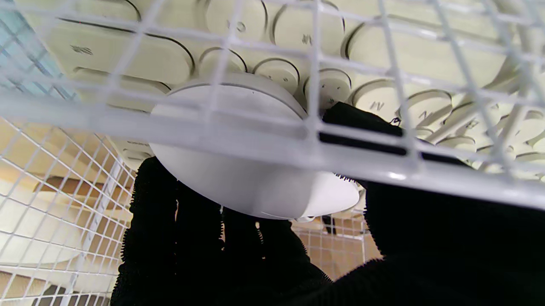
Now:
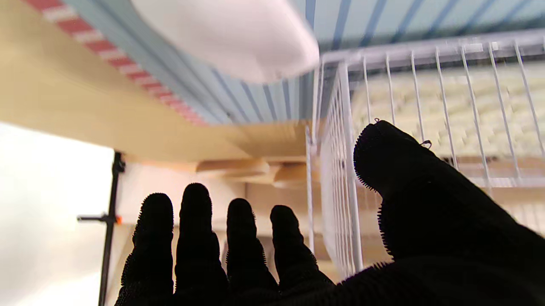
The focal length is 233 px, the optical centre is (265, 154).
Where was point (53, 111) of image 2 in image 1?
out of view
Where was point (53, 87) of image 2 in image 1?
out of view
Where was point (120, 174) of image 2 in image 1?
out of view
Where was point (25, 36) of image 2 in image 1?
out of view
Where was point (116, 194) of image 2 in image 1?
out of view
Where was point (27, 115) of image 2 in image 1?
out of view
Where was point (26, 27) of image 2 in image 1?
out of view
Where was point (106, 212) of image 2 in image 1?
out of view
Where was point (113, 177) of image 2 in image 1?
out of view
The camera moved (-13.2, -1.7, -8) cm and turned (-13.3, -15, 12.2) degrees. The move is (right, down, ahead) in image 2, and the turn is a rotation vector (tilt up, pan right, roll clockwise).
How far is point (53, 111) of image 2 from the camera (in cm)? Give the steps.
In image 1: out of view, so can't triangulate
Depth ≈ 27.1 cm
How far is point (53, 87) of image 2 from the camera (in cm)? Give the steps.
In image 1: out of view, so can't triangulate
Depth ≈ 21.4 cm
